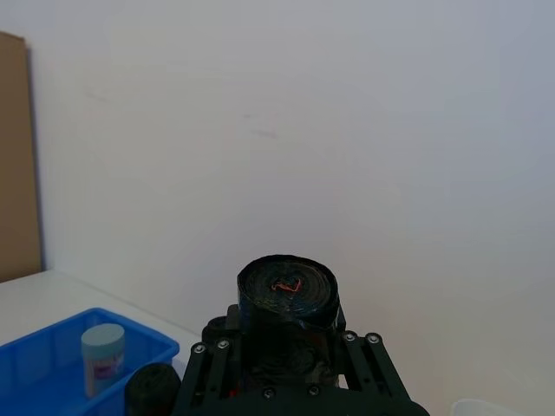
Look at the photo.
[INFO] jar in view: yes
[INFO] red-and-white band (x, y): red-and-white band not found
